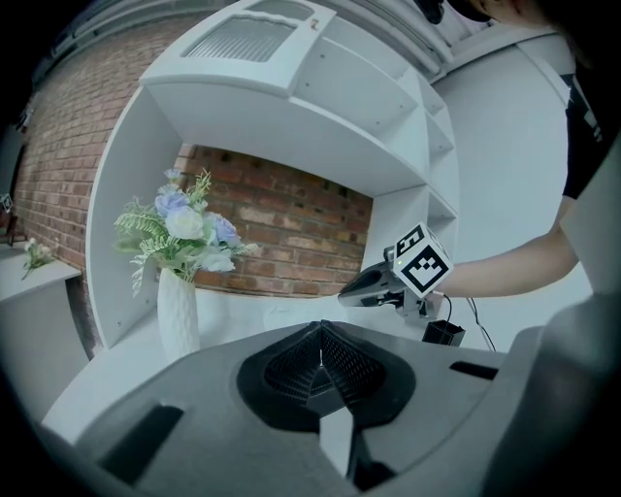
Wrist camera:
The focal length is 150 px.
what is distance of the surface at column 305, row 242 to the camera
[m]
0.529 m
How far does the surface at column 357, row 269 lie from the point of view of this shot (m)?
0.630 m
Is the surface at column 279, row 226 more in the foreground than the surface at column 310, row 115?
No
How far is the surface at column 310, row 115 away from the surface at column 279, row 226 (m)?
0.345 m
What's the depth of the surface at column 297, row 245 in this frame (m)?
0.520 m
